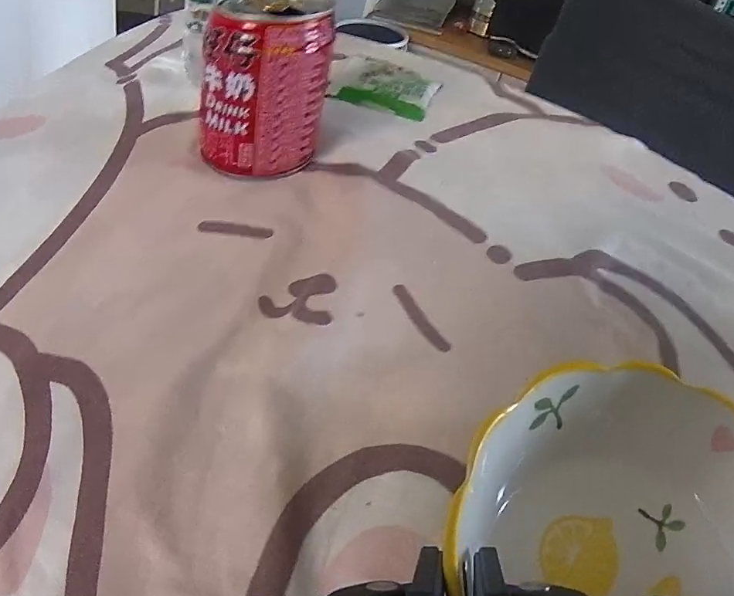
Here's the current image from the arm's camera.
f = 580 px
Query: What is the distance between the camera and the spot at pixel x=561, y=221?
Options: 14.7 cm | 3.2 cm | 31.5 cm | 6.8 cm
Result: 31.5 cm
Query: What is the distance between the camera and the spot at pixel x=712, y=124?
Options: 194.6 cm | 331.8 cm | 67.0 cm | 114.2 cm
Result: 67.0 cm
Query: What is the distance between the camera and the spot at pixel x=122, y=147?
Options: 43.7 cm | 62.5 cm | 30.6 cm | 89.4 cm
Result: 30.6 cm
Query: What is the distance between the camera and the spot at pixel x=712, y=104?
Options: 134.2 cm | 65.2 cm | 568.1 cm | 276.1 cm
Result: 65.2 cm
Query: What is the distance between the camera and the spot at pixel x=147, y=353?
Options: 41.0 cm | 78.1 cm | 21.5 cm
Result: 21.5 cm
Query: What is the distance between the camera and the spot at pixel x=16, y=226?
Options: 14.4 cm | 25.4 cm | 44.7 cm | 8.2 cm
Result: 25.4 cm
